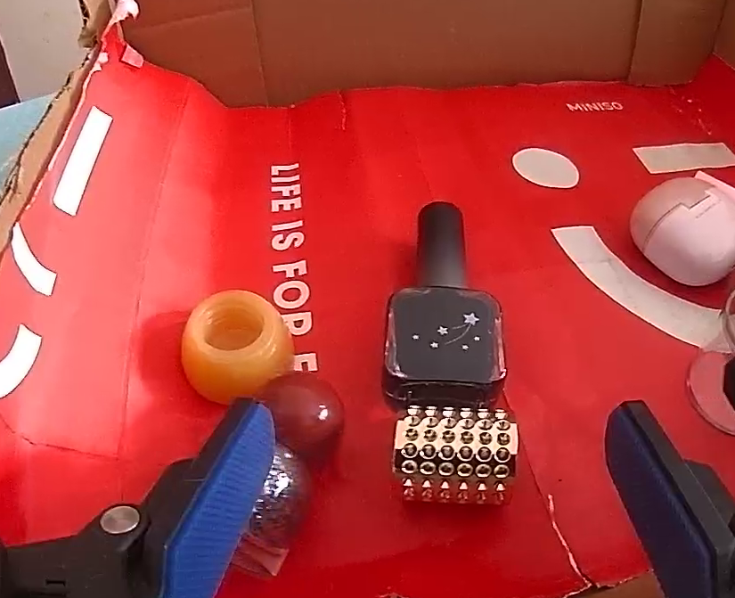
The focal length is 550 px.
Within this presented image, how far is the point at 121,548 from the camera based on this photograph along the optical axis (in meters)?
0.071

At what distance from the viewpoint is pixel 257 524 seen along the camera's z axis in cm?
12.2

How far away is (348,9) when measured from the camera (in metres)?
0.245

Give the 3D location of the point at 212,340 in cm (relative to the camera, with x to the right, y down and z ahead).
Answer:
(-4.7, 1.3, 16.3)

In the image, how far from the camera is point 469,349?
0.150 meters

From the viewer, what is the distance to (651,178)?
0.774 feet

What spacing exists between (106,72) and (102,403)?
15.2 centimetres

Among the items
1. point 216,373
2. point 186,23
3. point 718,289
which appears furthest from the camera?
point 186,23

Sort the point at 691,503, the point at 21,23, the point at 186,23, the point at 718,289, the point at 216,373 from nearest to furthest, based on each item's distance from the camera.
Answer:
the point at 691,503
the point at 216,373
the point at 718,289
the point at 186,23
the point at 21,23

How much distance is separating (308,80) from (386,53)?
43mm

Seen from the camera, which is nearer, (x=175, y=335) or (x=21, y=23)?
(x=175, y=335)

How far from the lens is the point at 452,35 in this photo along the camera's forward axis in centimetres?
26.2

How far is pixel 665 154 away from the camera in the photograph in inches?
9.76

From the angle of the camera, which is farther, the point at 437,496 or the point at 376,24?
the point at 376,24

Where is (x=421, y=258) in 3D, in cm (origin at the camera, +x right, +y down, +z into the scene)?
(1.8, -1.3, 18.0)

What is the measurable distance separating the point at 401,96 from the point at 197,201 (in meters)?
0.123

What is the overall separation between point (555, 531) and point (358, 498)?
0.177 ft

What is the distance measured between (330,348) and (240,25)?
6.73 inches

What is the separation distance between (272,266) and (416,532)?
0.112 metres

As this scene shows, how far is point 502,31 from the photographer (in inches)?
10.29

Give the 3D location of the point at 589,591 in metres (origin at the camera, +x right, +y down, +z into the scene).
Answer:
(0.050, 0.071, 0.110)

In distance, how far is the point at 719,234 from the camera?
0.572 ft

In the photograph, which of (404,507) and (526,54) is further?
(526,54)
